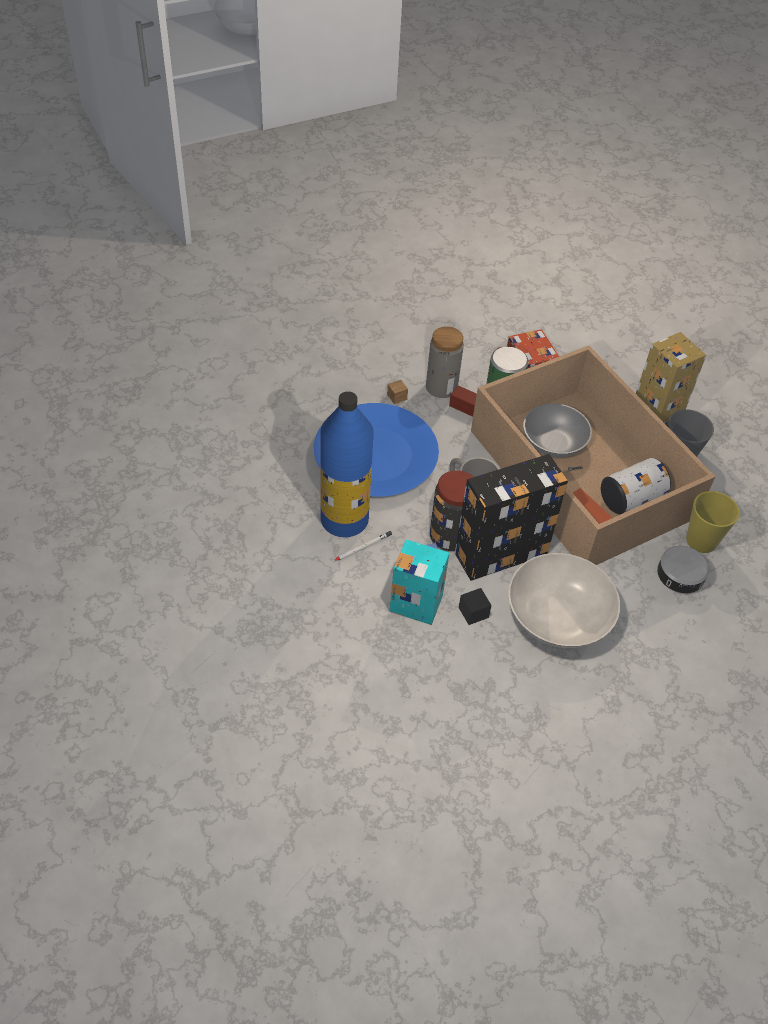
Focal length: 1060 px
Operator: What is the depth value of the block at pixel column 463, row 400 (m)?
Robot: roughly 2.10m
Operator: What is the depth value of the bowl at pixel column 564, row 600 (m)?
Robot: roughly 1.85m
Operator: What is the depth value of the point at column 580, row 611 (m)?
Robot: roughly 1.83m
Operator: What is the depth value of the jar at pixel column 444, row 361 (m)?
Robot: roughly 2.06m
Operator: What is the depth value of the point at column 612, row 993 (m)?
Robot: roughly 1.45m
